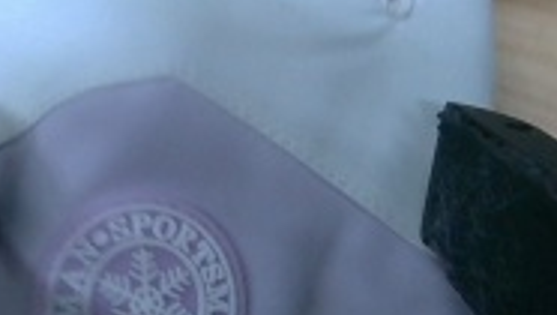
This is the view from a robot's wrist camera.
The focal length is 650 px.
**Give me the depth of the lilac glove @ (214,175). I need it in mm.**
Maybe 84 mm.

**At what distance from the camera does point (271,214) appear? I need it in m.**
I'd estimate 0.085 m.

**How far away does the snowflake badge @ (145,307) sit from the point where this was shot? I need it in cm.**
I'd say 7.8 cm.

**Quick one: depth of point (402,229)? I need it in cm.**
9.4 cm.

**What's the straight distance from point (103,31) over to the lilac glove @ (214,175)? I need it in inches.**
approx 1.2 in

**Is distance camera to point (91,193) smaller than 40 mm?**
no

